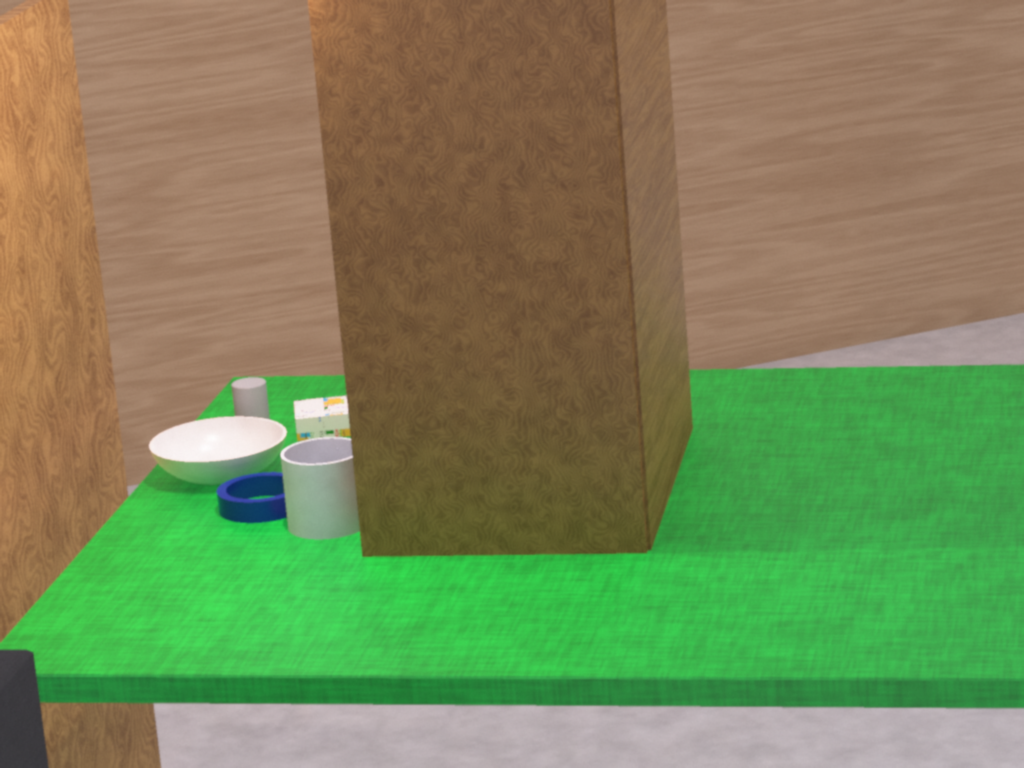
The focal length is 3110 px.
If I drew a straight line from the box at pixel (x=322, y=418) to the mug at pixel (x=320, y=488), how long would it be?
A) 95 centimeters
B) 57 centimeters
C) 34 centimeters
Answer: C
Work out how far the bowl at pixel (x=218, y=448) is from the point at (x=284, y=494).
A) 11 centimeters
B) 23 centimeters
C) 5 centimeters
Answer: B
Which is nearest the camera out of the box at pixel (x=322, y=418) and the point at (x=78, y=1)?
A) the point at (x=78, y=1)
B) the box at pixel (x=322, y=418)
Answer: B
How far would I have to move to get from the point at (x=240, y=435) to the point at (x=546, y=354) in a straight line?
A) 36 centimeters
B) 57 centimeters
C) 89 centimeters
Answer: B
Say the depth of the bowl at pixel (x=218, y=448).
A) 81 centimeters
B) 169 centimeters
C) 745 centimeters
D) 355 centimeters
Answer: D
